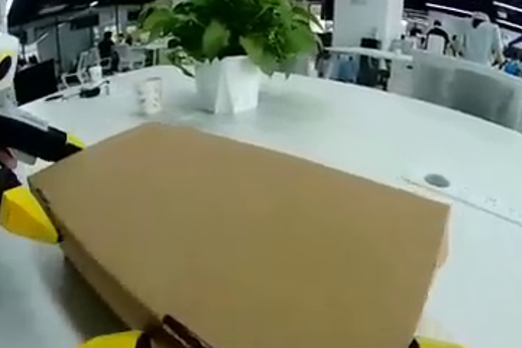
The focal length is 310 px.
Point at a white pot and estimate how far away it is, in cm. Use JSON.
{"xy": [239, 84], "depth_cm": 61.2}
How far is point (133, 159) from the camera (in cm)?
21.1
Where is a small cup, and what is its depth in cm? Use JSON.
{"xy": [153, 94], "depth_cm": 64.0}
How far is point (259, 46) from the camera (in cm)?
51.6
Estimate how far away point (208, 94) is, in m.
0.630
